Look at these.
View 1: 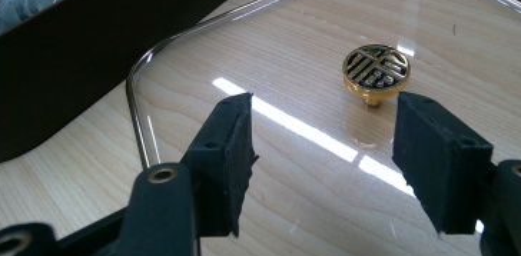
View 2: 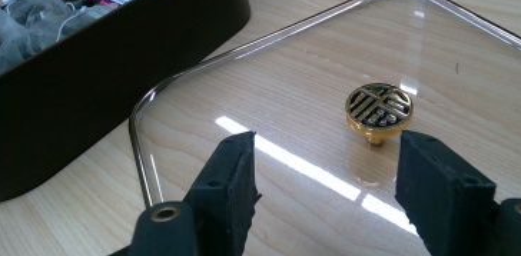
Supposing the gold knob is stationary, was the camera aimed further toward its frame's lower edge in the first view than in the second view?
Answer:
yes
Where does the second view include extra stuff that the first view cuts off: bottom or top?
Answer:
top
